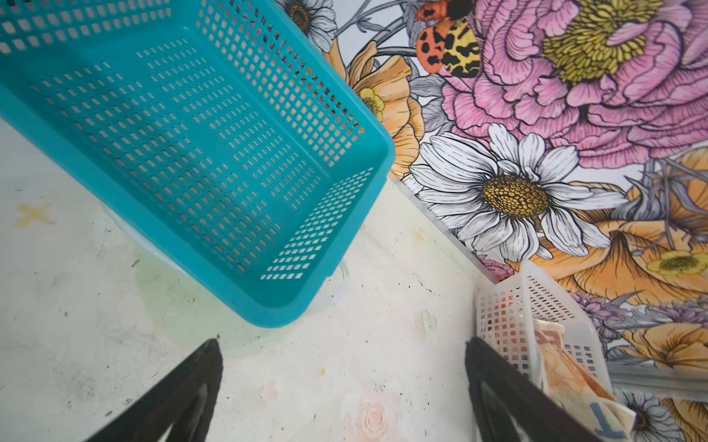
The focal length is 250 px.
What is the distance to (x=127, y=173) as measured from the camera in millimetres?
246

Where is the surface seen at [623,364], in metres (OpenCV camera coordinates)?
(0.666, 0.340, 0.596)

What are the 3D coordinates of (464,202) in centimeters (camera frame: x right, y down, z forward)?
(23.0, -2.0, 48.0)

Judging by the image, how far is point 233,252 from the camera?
0.27 m

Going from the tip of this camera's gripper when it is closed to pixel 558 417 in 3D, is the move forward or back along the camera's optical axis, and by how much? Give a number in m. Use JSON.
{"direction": "back", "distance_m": 0.034}

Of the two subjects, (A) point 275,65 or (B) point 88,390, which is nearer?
(B) point 88,390

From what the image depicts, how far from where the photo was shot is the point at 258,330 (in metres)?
0.26

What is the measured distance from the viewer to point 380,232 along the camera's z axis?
15.93 inches

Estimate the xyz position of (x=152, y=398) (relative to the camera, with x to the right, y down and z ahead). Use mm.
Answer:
(-51, 47, 67)

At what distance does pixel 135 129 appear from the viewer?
0.26 metres

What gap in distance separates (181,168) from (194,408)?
25.5 centimetres

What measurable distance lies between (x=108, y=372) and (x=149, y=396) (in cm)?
19.9

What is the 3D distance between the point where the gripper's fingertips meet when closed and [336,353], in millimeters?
231

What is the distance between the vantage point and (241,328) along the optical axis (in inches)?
10.04

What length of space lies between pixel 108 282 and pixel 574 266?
27.19 inches

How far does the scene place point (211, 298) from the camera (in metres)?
0.25

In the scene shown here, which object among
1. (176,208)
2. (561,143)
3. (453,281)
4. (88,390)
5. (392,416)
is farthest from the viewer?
(453,281)

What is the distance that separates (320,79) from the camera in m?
0.31

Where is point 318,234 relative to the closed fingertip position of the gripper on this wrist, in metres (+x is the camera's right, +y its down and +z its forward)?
(-0.027, -0.030, 0.167)

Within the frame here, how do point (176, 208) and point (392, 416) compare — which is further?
point (392, 416)

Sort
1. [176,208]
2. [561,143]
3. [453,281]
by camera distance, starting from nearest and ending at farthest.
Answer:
[176,208]
[561,143]
[453,281]

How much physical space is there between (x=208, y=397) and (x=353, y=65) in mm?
427

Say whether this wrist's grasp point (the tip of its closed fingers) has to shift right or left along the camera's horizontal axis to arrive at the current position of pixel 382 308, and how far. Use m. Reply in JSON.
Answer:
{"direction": "right", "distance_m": 0.054}

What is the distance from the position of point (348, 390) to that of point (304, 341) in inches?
3.03

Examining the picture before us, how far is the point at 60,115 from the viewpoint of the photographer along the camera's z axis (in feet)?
0.76

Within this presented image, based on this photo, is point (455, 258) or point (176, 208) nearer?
point (176, 208)

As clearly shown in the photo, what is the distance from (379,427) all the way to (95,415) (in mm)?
271
